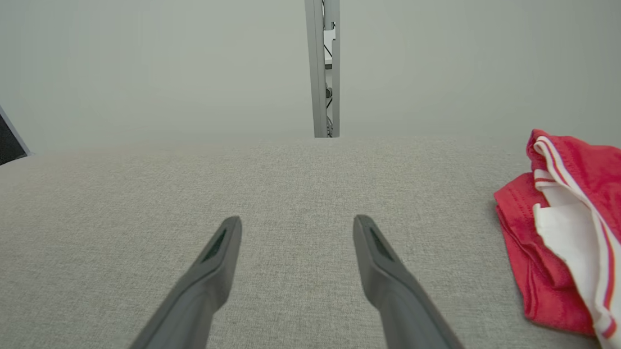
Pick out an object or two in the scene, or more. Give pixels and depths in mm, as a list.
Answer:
- garment (597, 223): 175 mm

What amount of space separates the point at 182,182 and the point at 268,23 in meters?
0.464

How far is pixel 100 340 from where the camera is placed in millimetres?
166

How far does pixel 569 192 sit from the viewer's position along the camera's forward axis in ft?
0.673

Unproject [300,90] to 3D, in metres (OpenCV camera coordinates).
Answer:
(-0.026, -0.204, 0.700)

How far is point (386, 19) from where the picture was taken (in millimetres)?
615

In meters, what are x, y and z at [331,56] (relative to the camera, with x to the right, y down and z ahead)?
(0.048, -0.271, 0.672)

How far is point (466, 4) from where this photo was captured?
58.7cm

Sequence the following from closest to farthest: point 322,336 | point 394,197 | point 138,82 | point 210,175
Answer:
point 322,336 → point 394,197 → point 210,175 → point 138,82

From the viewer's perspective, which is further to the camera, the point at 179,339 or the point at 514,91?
the point at 514,91

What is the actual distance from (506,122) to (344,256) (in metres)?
0.655

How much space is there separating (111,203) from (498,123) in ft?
2.558

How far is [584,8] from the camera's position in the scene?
22.14 inches

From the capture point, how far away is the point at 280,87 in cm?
69.9

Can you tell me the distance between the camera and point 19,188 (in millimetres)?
378

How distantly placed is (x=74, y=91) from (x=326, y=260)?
91.9 centimetres

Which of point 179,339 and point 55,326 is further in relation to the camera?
point 55,326

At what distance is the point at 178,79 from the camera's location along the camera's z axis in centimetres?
71.0
